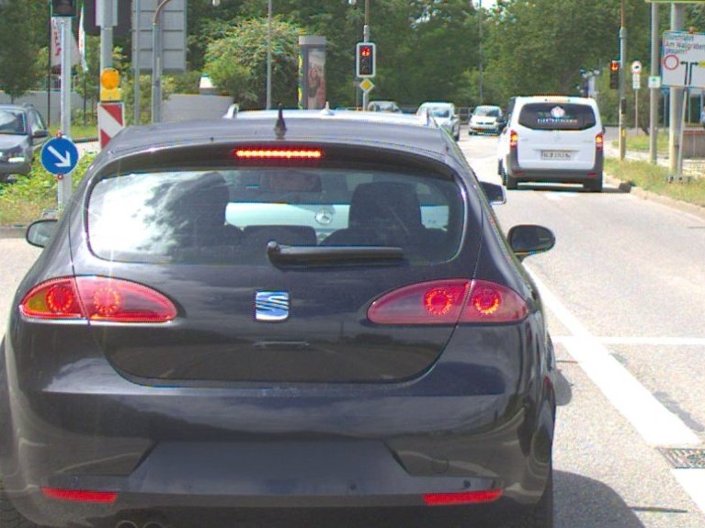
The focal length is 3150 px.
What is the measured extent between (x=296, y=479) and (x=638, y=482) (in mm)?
3938

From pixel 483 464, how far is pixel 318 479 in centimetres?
48

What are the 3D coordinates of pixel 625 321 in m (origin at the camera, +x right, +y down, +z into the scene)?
(1.94, 0.41, 22.42)

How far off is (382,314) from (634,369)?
930 cm

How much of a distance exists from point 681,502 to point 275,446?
11.4ft

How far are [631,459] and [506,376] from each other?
4.36m

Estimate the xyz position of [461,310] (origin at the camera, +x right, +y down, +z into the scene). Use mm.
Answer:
(322, 137, 9300)

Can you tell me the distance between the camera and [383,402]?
9173mm

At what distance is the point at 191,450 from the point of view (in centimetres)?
895

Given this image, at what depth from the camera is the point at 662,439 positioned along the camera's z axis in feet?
47.3

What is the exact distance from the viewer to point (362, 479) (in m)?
9.11

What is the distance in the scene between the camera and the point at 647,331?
2150cm

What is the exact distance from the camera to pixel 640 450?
14.1 m

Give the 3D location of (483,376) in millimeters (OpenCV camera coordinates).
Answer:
(386, 328, 9232)

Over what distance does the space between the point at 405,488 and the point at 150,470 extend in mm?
751

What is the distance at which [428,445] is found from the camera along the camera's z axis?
9104 mm

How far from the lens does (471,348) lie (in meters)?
9.21

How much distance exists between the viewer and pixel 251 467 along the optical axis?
9156 millimetres
